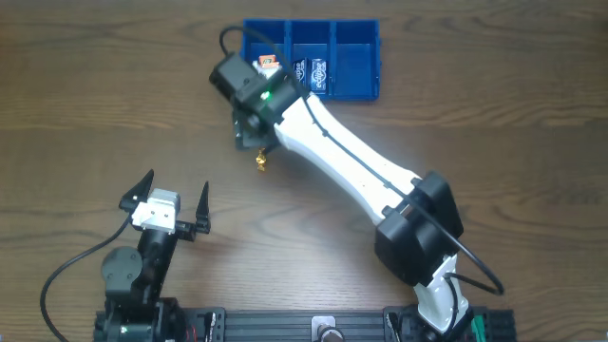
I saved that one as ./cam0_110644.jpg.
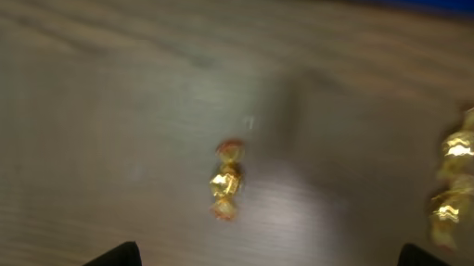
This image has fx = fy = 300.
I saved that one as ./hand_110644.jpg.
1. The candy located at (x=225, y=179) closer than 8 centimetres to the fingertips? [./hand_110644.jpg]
no
